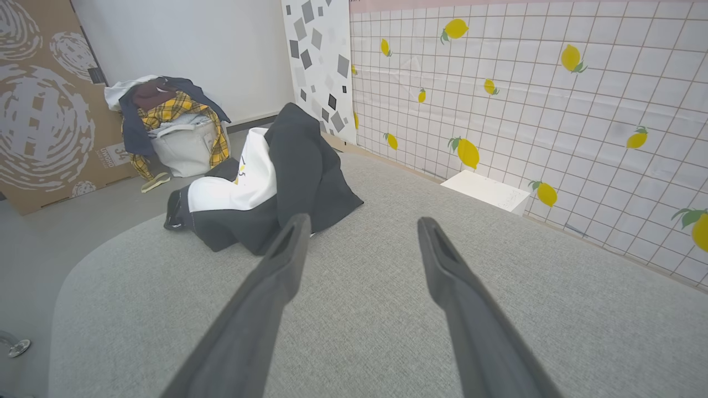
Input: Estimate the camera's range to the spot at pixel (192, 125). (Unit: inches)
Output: Looks like 46.1 inches.
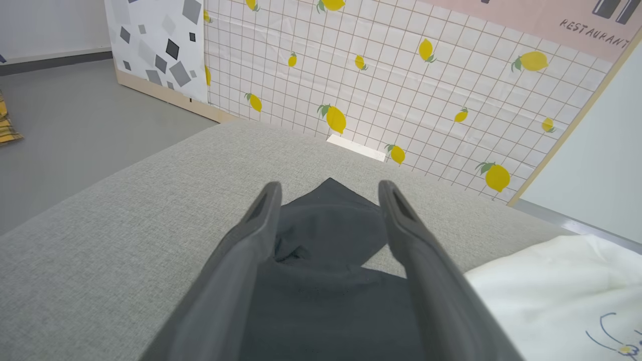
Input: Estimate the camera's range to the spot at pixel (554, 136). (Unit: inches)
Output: Looks like 26.6 inches.
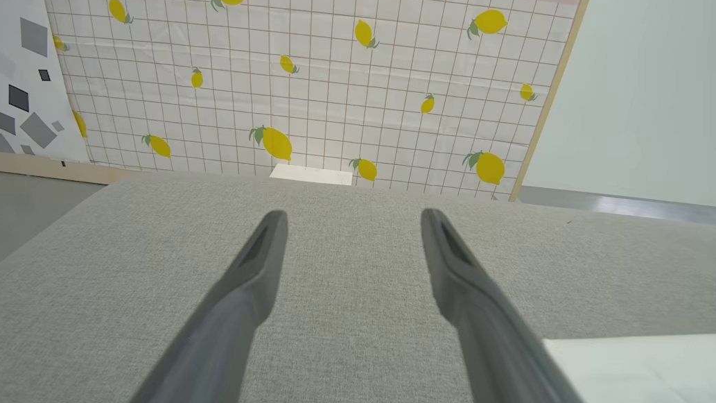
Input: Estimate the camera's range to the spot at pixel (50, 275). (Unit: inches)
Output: Looks like 10.2 inches.
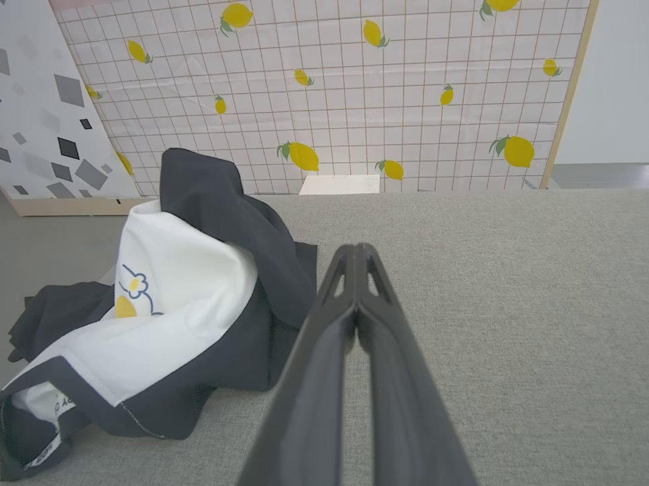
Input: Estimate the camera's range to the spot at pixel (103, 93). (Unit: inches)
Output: Looks like 34.5 inches.
